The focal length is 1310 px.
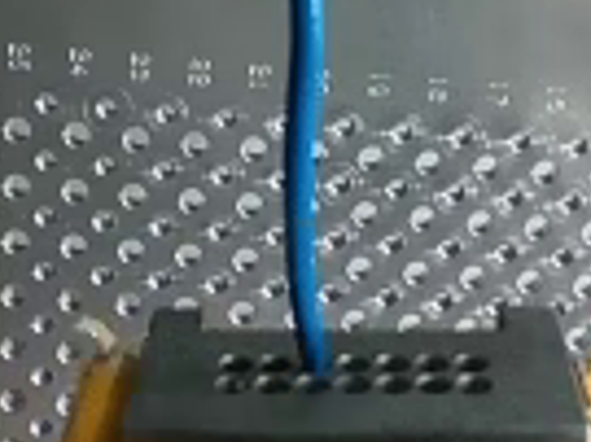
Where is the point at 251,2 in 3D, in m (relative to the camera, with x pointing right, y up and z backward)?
(-0.014, 0.072, -0.431)

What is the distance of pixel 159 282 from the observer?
1.523ft

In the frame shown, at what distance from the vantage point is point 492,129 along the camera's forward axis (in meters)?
0.443

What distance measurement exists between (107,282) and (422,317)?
11.2 centimetres

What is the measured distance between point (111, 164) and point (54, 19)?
5.3 centimetres

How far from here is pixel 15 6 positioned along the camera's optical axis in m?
0.434

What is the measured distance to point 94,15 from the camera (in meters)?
0.434

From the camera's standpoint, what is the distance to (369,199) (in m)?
0.452

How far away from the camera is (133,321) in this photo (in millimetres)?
468

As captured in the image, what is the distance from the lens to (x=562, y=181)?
448 mm

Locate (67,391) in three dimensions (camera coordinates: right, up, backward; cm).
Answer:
(-8.2, -6.1, -47.6)

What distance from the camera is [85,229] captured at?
1.498 feet

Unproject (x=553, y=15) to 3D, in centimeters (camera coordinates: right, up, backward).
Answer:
(8.5, 6.8, -43.1)

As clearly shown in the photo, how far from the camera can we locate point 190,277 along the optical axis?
18.17 inches

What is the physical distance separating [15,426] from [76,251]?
0.071 metres
